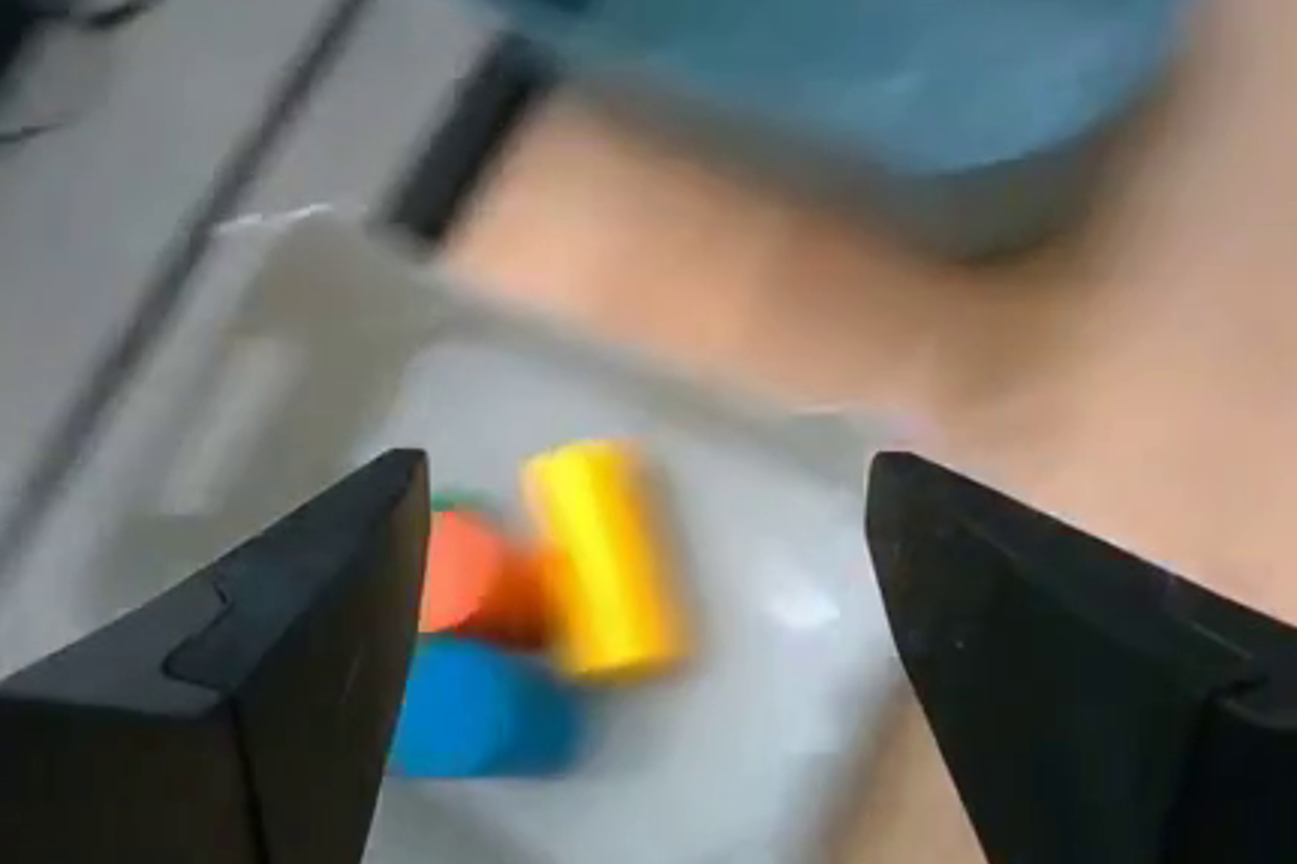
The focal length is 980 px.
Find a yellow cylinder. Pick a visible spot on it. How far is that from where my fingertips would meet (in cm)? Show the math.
Where the fingertips would meet: at (648, 512), depth ≈ 11.0 cm
Yellow cylinder: at (600, 561), depth ≈ 25.3 cm
Forward = object depth - fingertip depth = 25.3 - 11.0 = 14.3 cm
Right of the fingertips ≈ 0.1 cm
Down from the fingertips ≈ 3.8 cm
Straight-line distance = √(forward² + right² + down²) = √(14.3² + 0.1² + 3.8²) = 14.8 cm
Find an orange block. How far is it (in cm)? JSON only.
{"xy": [464, 576], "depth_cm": 23.3}
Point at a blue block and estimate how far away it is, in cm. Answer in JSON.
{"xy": [479, 711], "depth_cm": 22.0}
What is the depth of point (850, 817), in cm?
23.7
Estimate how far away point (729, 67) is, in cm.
33.0
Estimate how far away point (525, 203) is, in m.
0.345
